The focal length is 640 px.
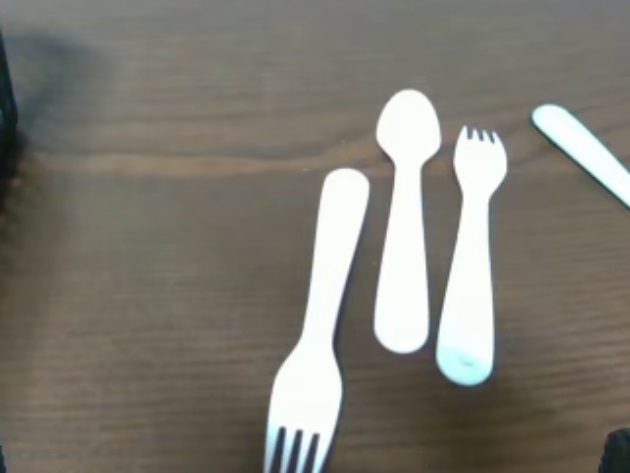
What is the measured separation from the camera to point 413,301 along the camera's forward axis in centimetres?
27.2

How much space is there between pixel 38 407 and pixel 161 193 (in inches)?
4.59

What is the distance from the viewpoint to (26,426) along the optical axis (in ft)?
0.739

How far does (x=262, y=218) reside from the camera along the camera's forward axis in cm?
29.9

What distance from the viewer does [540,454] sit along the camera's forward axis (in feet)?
0.758

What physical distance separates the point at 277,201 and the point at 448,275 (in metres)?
0.088

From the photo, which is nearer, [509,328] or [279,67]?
[509,328]

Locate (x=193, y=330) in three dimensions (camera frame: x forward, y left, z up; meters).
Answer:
(0.256, 0.049, -0.038)

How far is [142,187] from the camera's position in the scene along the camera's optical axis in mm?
309

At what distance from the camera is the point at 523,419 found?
0.788ft

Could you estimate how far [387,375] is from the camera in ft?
0.815

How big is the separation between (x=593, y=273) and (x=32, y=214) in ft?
0.847

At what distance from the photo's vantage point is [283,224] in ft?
0.978

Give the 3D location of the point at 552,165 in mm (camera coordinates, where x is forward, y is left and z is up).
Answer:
(337, -124, 37)

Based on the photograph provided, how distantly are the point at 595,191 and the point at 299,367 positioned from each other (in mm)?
183

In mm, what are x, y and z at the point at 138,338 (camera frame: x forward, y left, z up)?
(253, 71, -41)

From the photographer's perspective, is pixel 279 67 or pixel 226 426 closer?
pixel 226 426

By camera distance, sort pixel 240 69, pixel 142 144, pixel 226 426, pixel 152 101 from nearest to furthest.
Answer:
pixel 226 426
pixel 142 144
pixel 152 101
pixel 240 69

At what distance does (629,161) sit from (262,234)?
0.658 feet

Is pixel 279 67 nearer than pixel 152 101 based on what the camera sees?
No

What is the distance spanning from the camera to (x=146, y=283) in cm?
27.1

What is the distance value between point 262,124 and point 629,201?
0.190 m

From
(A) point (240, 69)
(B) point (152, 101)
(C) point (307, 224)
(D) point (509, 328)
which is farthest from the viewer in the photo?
(A) point (240, 69)
